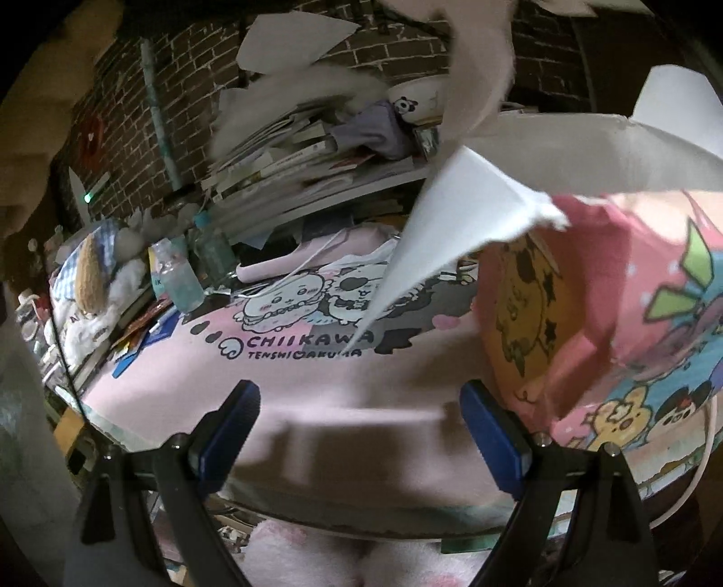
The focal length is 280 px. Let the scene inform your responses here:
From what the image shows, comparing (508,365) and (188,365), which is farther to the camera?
(188,365)

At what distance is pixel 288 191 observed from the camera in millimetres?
351

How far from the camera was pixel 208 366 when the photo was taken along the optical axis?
23.1 centimetres

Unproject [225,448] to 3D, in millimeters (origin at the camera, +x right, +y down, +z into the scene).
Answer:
(-46, 48, 77)

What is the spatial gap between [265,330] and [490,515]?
0.237 m

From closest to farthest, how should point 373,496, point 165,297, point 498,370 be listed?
1. point 373,496
2. point 498,370
3. point 165,297

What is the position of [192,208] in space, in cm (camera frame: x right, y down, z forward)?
(-37.4, -21.6, 50.3)

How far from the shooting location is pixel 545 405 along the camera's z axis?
7.1 centimetres

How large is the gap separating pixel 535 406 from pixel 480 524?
62mm

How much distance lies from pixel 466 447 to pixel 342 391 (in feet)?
0.290

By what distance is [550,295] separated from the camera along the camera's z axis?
8.8 cm

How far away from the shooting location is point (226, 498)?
0.123 m

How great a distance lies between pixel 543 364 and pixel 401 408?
89mm

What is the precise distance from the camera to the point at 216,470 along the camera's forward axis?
0.067 m

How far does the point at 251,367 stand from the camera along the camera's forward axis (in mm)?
217

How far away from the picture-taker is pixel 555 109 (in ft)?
0.873

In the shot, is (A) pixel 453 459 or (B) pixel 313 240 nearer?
(A) pixel 453 459

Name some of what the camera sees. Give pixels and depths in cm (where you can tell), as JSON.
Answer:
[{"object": "plush toy", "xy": [88, 275]}, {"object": "panda bowl", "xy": [420, 101], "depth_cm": 27.7}, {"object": "pale fluffy strip", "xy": [434, 225]}, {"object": "pink cartoon-print bag", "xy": [642, 289]}, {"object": "pink Chiikawa mat", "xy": [289, 393], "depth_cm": 18.6}]
